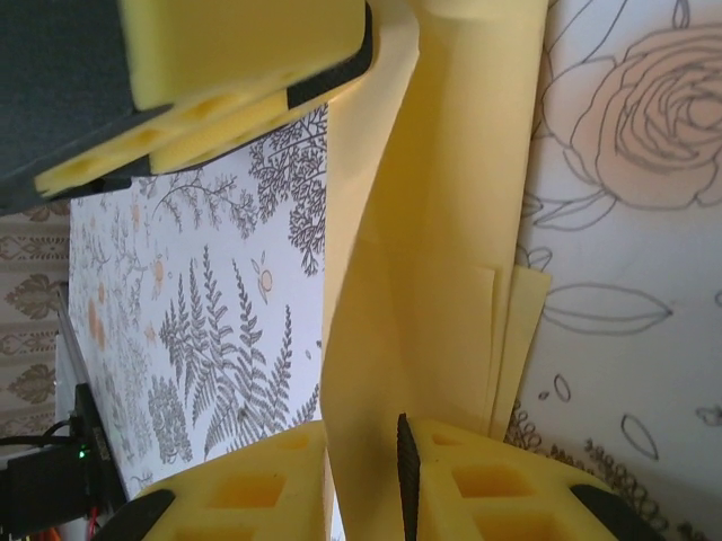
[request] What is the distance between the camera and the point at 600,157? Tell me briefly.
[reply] The range from the camera to the point at 600,157 is 0.071 metres.
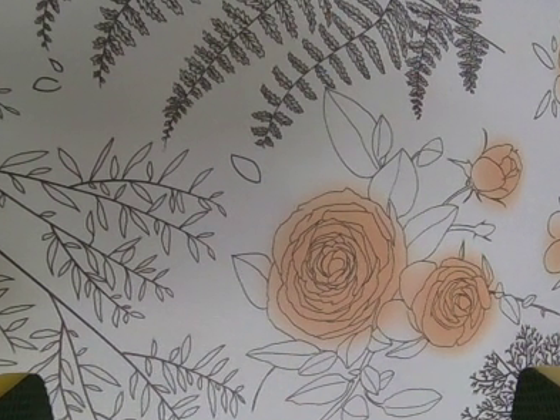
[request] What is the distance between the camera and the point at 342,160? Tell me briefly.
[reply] The range from the camera to the point at 342,160 is 0.140 metres.
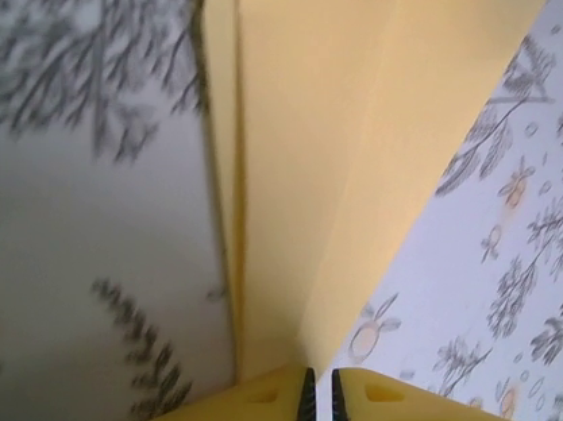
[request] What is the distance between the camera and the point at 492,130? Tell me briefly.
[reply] The range from the camera to the point at 492,130 is 0.124 metres.
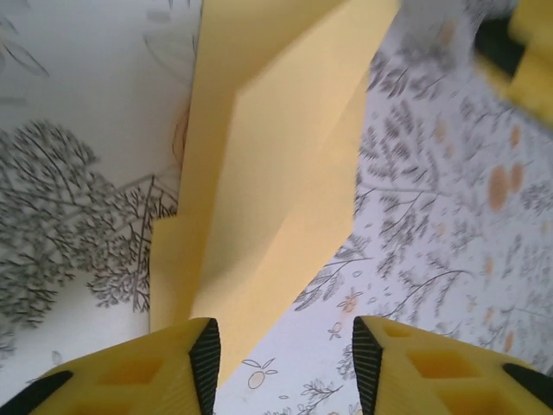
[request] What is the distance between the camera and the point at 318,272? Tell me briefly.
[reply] The range from the camera to the point at 318,272 is 0.168 metres.
